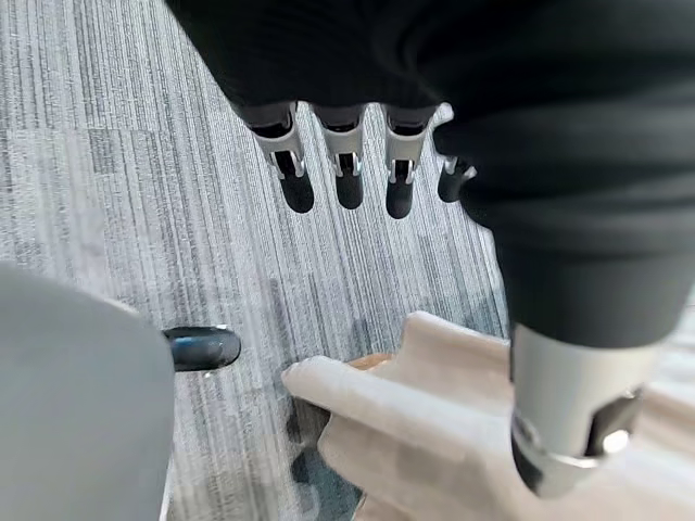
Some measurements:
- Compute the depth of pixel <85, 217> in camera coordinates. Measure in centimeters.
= 50.5
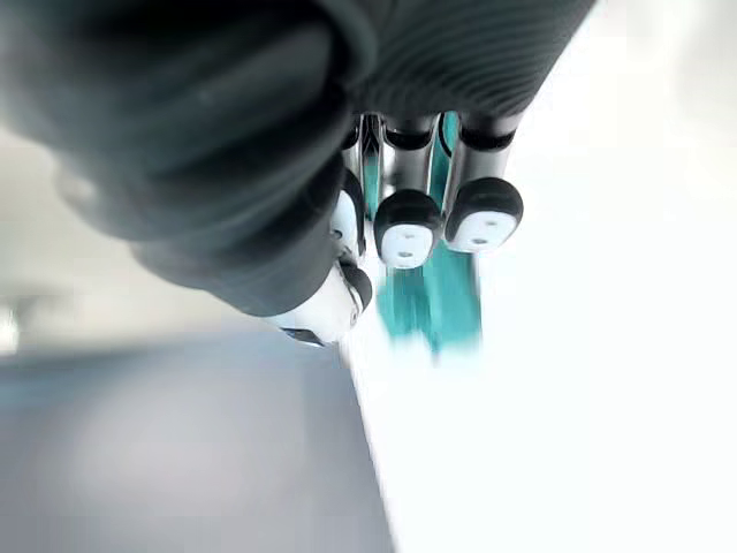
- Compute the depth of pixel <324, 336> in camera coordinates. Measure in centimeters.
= 12.6
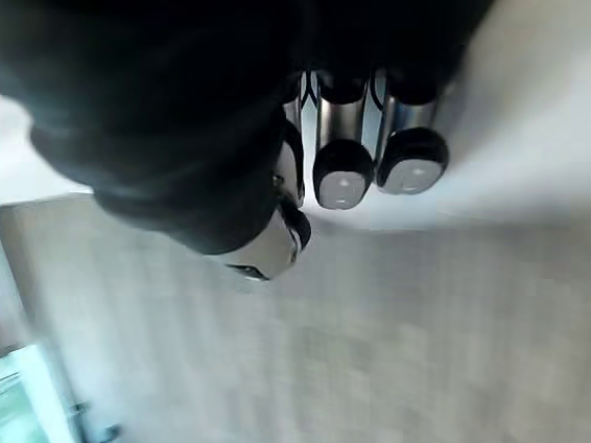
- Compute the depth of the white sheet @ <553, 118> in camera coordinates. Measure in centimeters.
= 14.2
